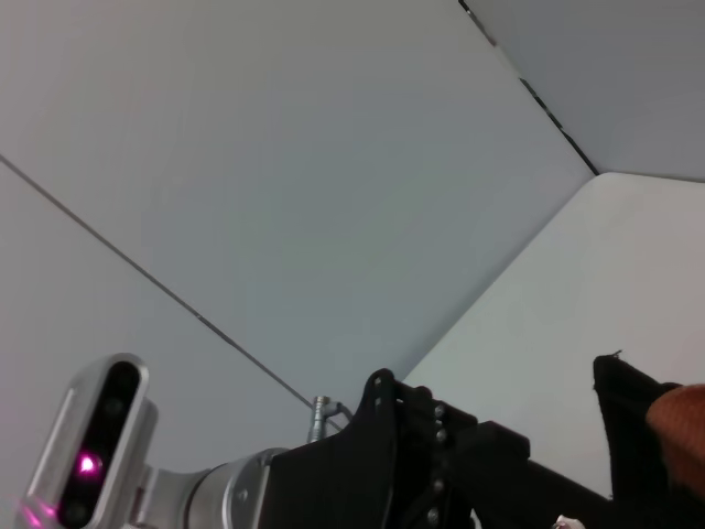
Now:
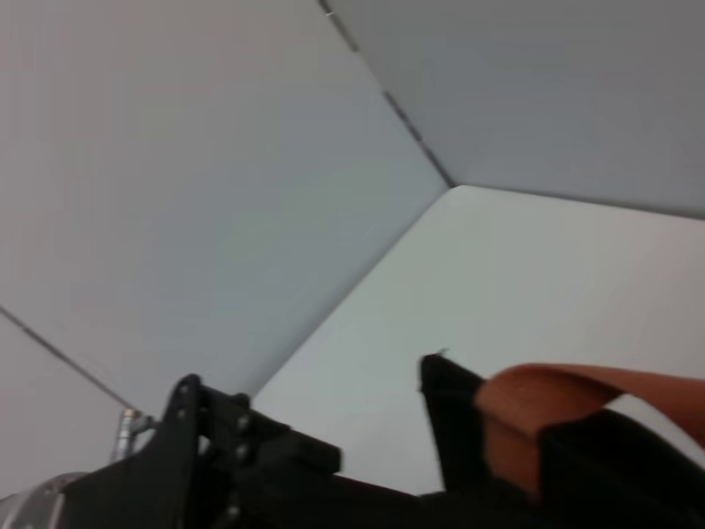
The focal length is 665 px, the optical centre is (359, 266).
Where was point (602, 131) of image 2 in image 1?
out of view
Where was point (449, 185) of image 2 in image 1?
[594, 173]
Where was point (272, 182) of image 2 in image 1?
[414, 179]
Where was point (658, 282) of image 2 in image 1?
out of view
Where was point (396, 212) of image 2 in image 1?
[537, 202]
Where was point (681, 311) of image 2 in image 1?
out of view
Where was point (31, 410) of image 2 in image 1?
[207, 393]
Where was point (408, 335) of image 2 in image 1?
[555, 327]
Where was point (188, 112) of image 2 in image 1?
[337, 118]
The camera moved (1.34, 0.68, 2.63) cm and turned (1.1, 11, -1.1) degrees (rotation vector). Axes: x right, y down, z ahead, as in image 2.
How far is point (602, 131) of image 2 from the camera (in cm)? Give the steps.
In image 1: out of view, so can't triangulate
Depth by eye ≈ 51.4 cm
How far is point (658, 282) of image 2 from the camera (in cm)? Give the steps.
In image 1: out of view, so can't triangulate
Depth by eye ≈ 47.0 cm
